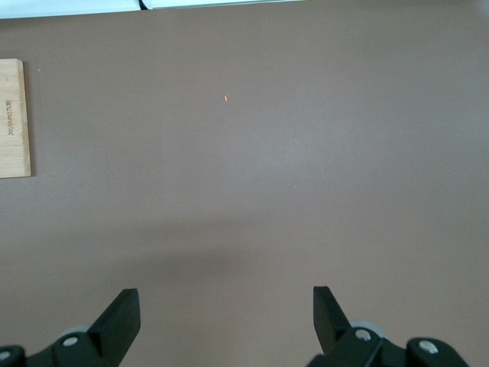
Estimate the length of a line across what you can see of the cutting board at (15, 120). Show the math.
Real span ≈ 23.8 cm
Endpoints: (15, 59), (15, 177)
Span in the image = 177 − 59 = 118 px
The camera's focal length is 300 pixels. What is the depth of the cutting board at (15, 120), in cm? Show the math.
Depth = focal length × real span ÷ span in the image = 300 × 23.8 ÷ 118 = 60.5 cm
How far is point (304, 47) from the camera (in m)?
0.607
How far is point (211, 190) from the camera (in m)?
0.609
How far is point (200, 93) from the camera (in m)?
0.607
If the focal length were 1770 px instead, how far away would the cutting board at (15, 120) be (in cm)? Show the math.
Depth = focal length × real span ÷ span in the image = 1770 × 23.8 ÷ 118 = 357.0 cm
